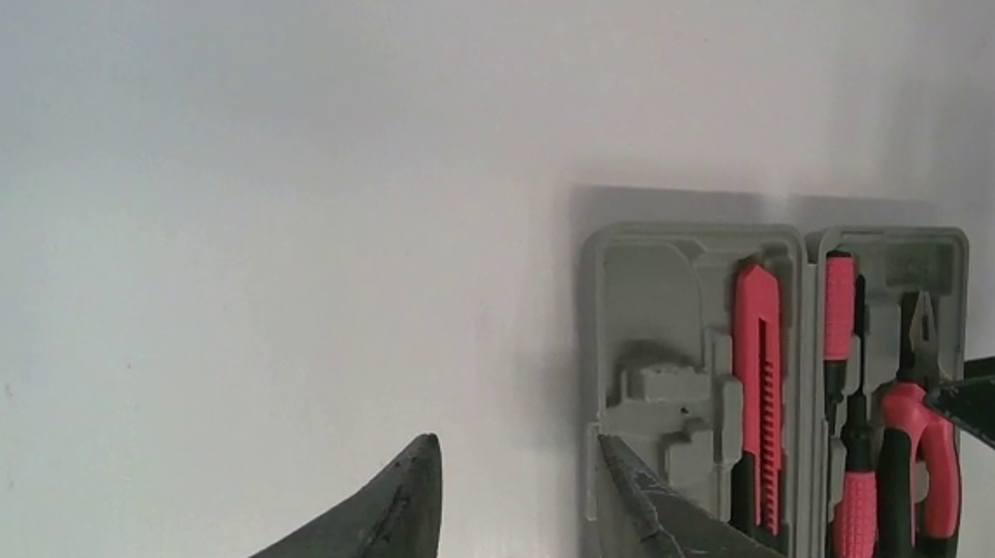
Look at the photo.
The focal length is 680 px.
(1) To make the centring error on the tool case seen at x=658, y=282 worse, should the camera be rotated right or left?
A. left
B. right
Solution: A
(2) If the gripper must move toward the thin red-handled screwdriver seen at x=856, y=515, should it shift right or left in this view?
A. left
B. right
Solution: B
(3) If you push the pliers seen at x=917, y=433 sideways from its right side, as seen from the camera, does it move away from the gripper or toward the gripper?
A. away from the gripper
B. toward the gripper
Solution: B
